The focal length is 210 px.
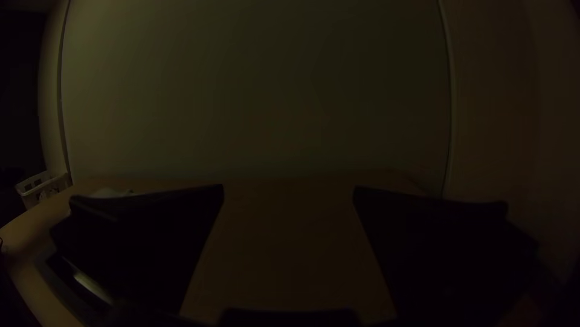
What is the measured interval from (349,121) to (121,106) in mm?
792

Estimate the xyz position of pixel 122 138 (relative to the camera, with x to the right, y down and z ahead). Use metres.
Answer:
(-0.621, 0.003, 0.595)

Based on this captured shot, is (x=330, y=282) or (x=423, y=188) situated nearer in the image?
(x=330, y=282)

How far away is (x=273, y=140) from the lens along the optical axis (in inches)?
22.97

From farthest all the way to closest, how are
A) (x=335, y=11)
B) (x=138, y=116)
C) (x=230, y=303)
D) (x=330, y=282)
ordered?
1. (x=138, y=116)
2. (x=335, y=11)
3. (x=330, y=282)
4. (x=230, y=303)

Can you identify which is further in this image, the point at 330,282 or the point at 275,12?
the point at 275,12

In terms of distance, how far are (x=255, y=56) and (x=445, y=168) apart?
744 millimetres

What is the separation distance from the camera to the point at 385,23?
20.38 inches

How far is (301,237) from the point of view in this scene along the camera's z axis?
0.993 ft

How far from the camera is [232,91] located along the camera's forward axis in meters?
0.562

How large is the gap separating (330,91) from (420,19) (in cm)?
42.3

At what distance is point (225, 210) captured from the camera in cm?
39.9

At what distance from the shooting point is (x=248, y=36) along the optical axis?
53.4 centimetres

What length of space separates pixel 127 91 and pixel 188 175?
38.6 centimetres

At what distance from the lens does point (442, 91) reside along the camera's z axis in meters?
0.547

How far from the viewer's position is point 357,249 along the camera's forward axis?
0.840 feet

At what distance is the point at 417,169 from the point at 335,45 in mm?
471

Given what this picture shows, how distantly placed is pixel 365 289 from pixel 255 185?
394mm

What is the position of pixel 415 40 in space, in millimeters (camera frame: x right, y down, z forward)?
(406, -312, 523)

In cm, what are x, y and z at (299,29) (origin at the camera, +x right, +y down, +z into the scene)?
(3.1, -30.6, 52.9)

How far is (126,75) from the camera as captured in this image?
55.5cm

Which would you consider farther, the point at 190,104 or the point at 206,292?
the point at 190,104

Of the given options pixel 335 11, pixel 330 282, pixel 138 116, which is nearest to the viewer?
pixel 330 282
